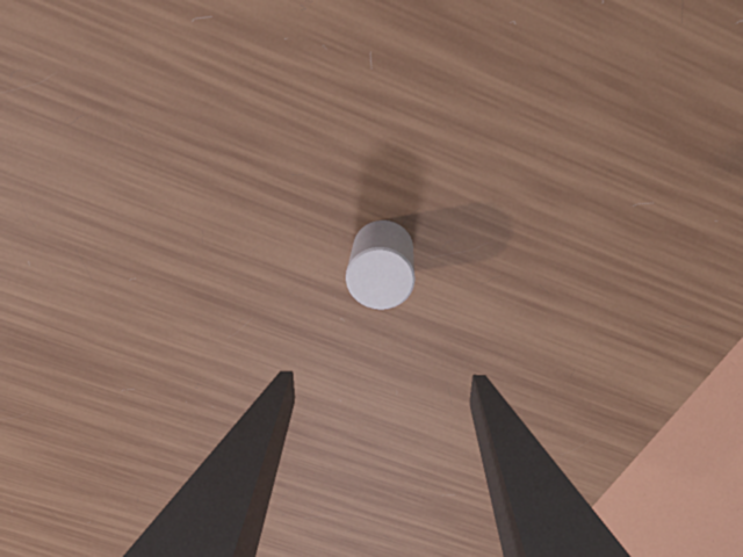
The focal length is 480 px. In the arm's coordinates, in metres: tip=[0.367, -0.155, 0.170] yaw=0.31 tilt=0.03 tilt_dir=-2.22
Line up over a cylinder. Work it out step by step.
Cylinder: pixel (381, 266)
Going straight down, the gripper lands at: (389, 263)
Gap right in the picture ≈ -0.003 m
Gap up in the picture ≈ -0.002 m
Picture right, in the arm's axes = (cos(yaw), sin(yaw)) = (cos(0.31), sin(0.31)) = (0.952, 0.305)
Picture up, in the arm's axes = (-sin(yaw), cos(yaw)) = (-0.305, 0.952)
Move = gap right × picture right + gap up × picture up = -0.003 × (0.952, 0.305) + (-0.002) × (-0.305, 0.952) = (-0.002, -0.003) m
Goal = tip + move = (0.367, -0.155) + (-0.002, -0.003) = (0.365, -0.158) m
Length of the move = √((-0.002)² + (-0.003)²) = 0.004 m
Lined up to begin with (within 0.02 m)? 0.004 < 0.02, so yes
